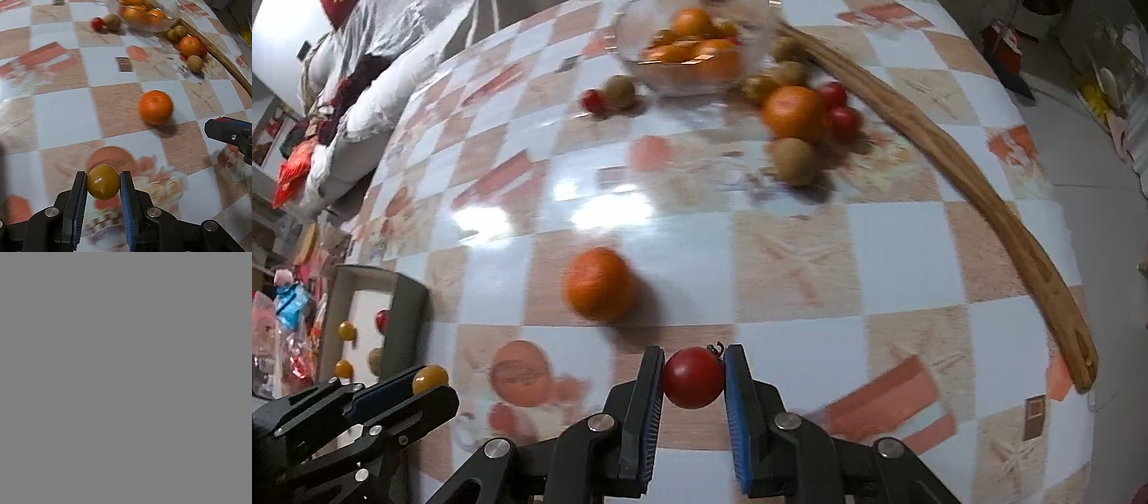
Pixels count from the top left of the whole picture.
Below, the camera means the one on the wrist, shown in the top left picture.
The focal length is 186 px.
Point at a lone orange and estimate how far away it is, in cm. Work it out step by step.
Position in the image: (155, 107)
Edges: (155, 90), (155, 126)
Span in the image = 126 - 90 = 36 px
Actual span ≈ 3.8 cm
Depth = focal length * actual span / span in the image = 186 * 3.8 / 36 = 19.6 cm
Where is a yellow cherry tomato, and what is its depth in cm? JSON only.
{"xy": [103, 186], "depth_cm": 10.9}
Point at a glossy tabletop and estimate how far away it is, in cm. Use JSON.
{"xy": [53, 115], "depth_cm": 19.1}
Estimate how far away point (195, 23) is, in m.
0.32
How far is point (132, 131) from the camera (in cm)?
20.2
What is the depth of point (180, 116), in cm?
22.3
